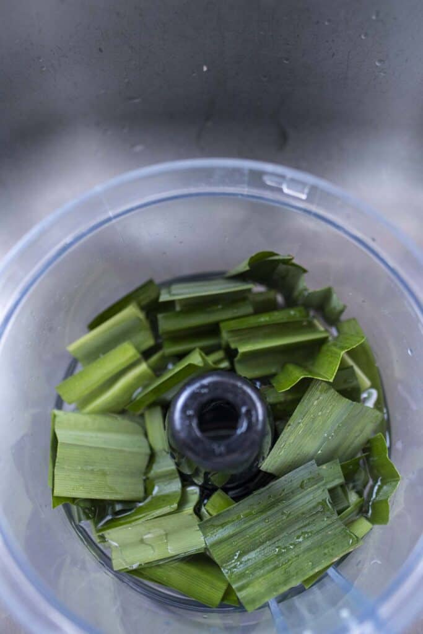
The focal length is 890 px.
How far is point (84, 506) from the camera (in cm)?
35.2
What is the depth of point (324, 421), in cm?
34.4
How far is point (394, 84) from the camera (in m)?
0.43
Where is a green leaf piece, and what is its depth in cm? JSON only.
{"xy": [277, 536], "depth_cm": 33.1}
